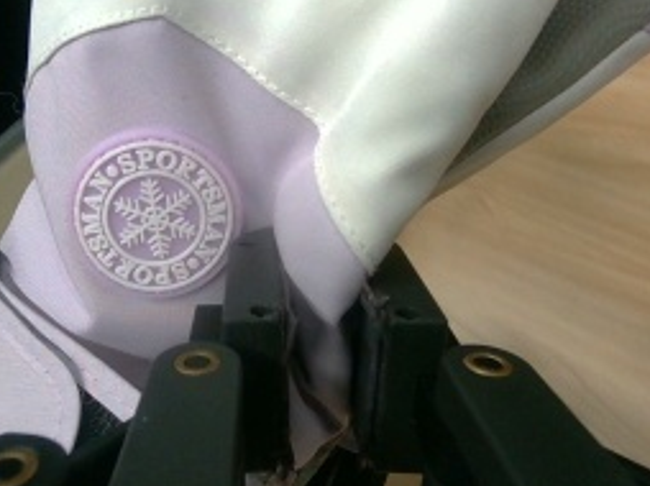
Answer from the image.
**Hit the round snowflake badge sideways toward the nearest side edge of the frame. Which way is that, left or right? Return JSON.**
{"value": "left"}

**With the least rotation, the arm should get the round snowflake badge off the edge of the image. Should the camera yaw left or right? Return JSON.**
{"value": "right"}

